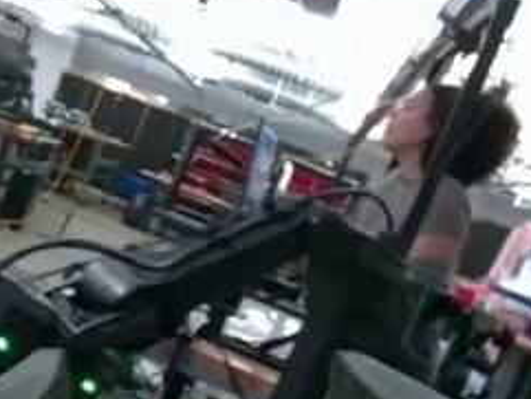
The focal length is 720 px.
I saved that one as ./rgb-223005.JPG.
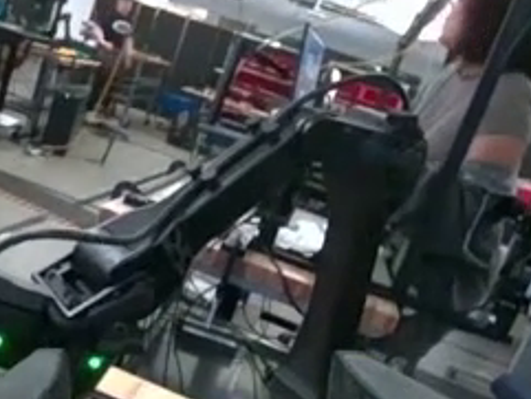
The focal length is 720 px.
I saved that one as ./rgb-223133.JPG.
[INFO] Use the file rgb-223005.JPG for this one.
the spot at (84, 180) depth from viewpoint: 5.7 metres.
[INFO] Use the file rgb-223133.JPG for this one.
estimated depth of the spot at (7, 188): 5.0 metres.
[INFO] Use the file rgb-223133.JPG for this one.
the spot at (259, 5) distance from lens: 5.5 metres.
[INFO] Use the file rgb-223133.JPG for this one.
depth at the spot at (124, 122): 5.8 metres.
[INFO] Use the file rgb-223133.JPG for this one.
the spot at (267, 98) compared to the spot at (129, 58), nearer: The spot at (267, 98).
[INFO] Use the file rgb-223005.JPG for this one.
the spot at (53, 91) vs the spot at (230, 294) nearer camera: The spot at (230, 294).
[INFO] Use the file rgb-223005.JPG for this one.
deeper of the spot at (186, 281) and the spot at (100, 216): The spot at (100, 216).
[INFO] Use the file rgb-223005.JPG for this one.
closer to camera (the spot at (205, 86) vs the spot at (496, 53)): The spot at (496, 53).
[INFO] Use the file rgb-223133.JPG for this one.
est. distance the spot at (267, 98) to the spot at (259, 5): 2.0 metres.
